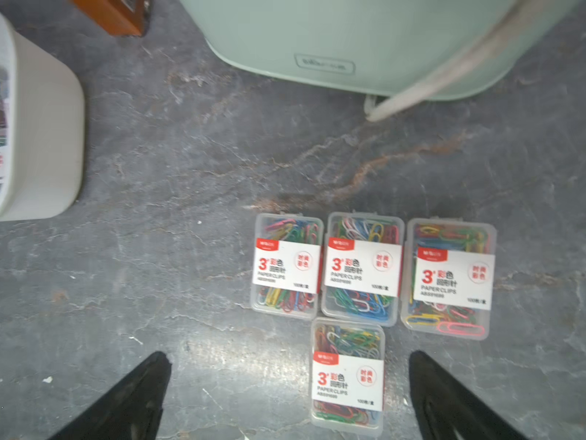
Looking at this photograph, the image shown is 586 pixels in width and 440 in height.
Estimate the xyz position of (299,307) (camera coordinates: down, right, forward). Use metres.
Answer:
(0.059, 0.004, 0.180)

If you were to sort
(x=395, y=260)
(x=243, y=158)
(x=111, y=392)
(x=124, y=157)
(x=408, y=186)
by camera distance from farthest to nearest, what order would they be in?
(x=124, y=157) > (x=243, y=158) > (x=408, y=186) > (x=395, y=260) > (x=111, y=392)

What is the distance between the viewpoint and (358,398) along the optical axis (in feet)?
0.56

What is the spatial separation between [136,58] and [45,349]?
0.29 m

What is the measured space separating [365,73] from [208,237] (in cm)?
17.0

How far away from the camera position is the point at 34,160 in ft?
0.63

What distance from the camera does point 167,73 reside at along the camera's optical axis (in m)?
0.23

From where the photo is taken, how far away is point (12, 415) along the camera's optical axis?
259 millimetres

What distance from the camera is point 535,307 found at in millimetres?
172

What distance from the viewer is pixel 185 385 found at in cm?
22.1

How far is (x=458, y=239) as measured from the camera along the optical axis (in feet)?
0.53

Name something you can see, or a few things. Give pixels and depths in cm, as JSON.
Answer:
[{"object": "toaster", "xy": [325, 37], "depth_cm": 13.5}]

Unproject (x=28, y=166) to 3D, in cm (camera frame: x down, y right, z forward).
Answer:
(-3.9, -20.5, 18.6)

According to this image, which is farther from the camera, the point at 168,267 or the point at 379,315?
the point at 168,267

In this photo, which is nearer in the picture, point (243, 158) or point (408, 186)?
point (408, 186)

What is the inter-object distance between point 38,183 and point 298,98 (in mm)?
223

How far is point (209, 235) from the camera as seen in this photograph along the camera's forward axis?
0.22 meters

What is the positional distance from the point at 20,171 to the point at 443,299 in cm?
31.4
